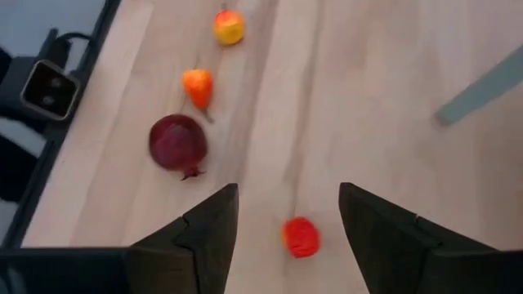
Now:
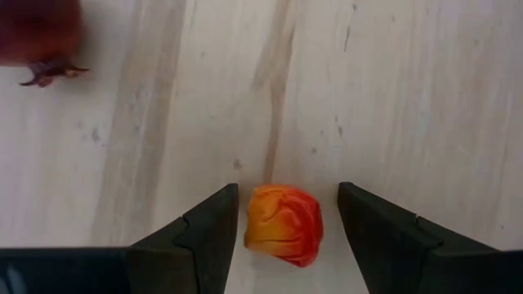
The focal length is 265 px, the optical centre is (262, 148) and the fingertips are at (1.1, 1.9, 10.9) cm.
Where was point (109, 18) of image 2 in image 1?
[214, 149]
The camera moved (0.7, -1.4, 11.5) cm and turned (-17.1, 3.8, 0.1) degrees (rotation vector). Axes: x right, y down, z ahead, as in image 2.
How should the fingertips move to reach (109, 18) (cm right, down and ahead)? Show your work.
Same point in image 1: (214, 149)
Lens distortion: small
Without the rotation = (214, 149) rotated by (17.1, -3.8, -0.1) degrees = (193, 67)
Parallax in x = 193 − 109 = 84 px
Pixels from centre = 193 − 262 = -69 px
Depth = (focal length × move right − pixels from centre × move ahead) / parallax = (265 × 0.7 − (-69) × 11.5) / 84 = (185.5 − (-793.5)) / 84 = 979 / 84 = 11.7 cm
Right of the camera ≈ -6.9 cm
Down from the camera ≈ -5.8 cm
From the fingertips = (right, down, depth) − fingertips = (-6.9, -5.8, 11.7) − (1.1, 1.9, 10.9) = (-8.0, -7.7, 0.8) cm
Would closing now pinch that exact spot? no
